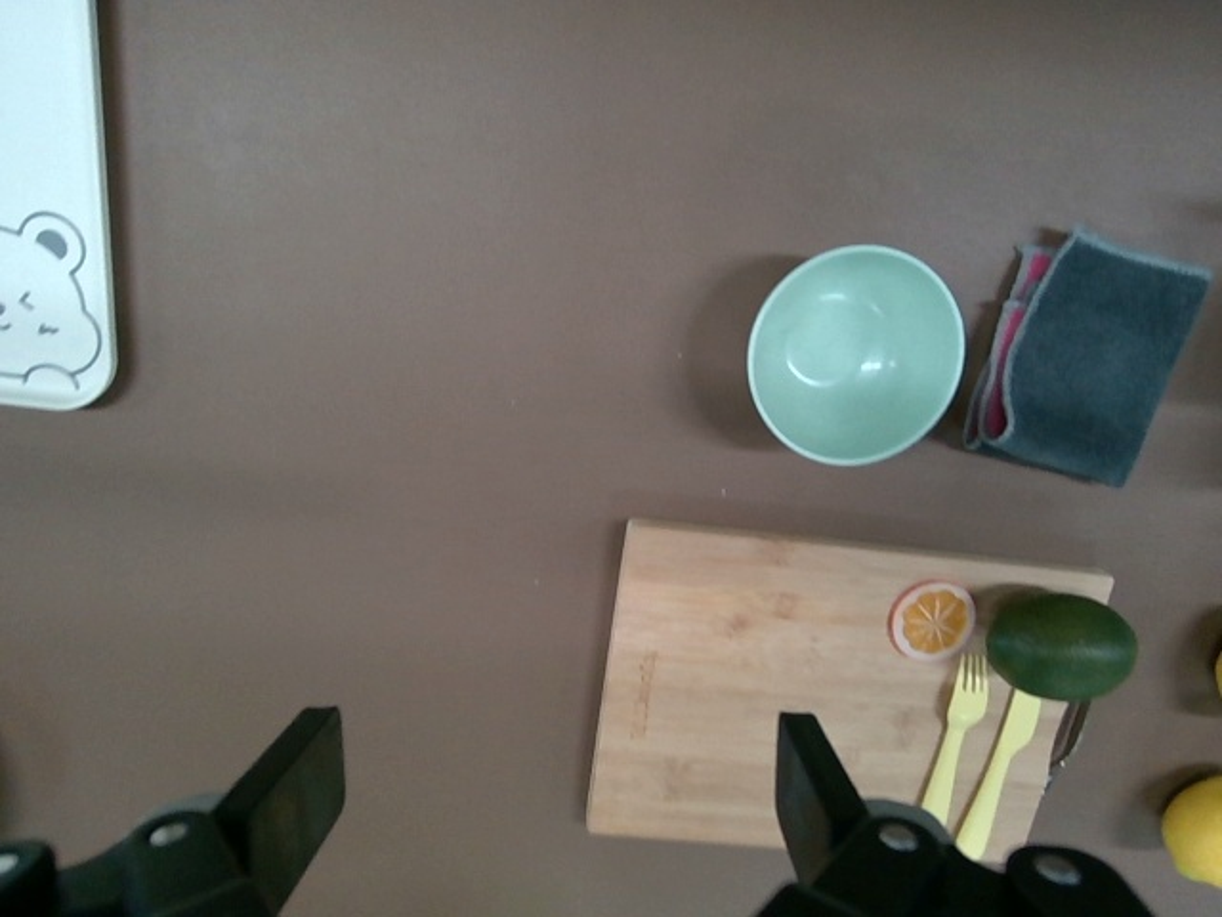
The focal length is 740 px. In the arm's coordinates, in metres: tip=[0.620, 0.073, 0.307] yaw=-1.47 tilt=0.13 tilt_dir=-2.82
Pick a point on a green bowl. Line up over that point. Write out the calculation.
Green bowl: pixel (854, 352)
Spot straight below the gripper: (578, 437)
Gap right in the image ≈ 0.165 m
Gap up in the image ≈ 0.053 m
Image right, in the arm's axes = (cos(yaw), sin(yaw)) = (cos(-1.47), sin(-1.47)) = (0.101, -0.995)
Image up, in the arm's axes = (-sin(yaw), cos(yaw)) = (0.995, 0.101)
Move = gap right * image right + gap up * image up = 0.165 * (0.101, -0.995) + 0.053 * (0.995, 0.101) = (0.069, -0.159) m
Goal = tip + move = (0.620, 0.073) + (0.069, -0.159) = (0.689, -0.086) m
Length of the move = sqrt(0.069^2 + (-0.159)^2) = 0.173 m
Lined up to begin with (within 0.02 m)? 0.173 >= 0.02, so no
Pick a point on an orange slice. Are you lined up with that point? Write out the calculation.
Orange slice: pixel (930, 621)
Spot straight below the gripper: (578, 437)
Gap right in the image ≈ 0.229 m
Gap up in the image ≈ -0.126 m
Image right, in the arm's axes = (cos(yaw), sin(yaw)) = (cos(-1.47), sin(-1.47)) = (0.101, -0.995)
Image up, in the arm's axes = (-sin(yaw), cos(yaw)) = (0.995, 0.101)
Move = gap right * image right + gap up * image up = 0.229 * (0.101, -0.995) + (-0.126) * (0.995, 0.101) = (-0.102, -0.241) m
Goal = tip + move = (0.620, 0.073) + (-0.102, -0.241) = (0.518, -0.168) m
Length of the move = sqrt((-0.102)^2 + (-0.241)^2) = 0.262 m
Lined up (within 0.02 m)? 0.262 >= 0.02, so no
